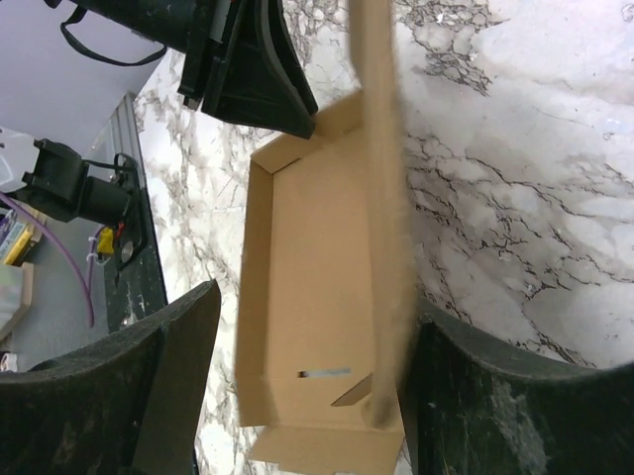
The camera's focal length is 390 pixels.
1. Identify whether the box at <329, 292> is left or right of the gripper in the image.
right
2. Please estimate how far the box at <329, 292> lies ahead of the gripper tips along its pointing axis. Round it.
3 inches
